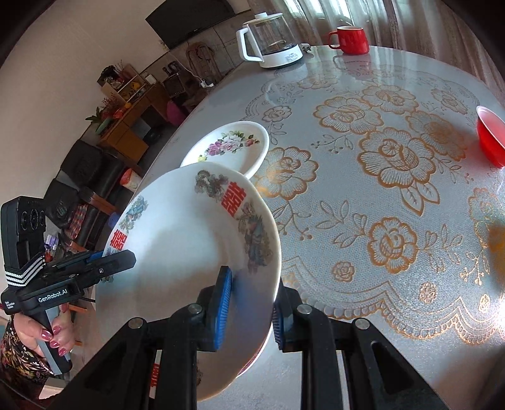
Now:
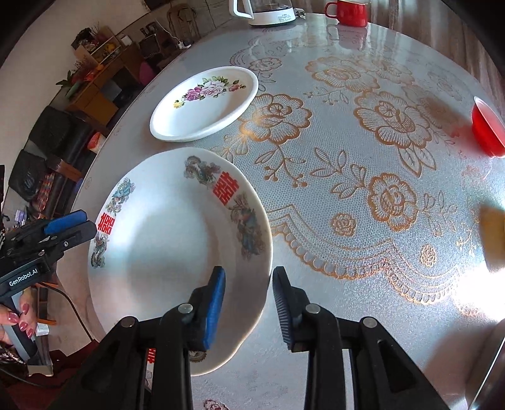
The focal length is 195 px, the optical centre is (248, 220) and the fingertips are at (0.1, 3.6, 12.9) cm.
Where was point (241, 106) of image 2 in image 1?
[256, 162]
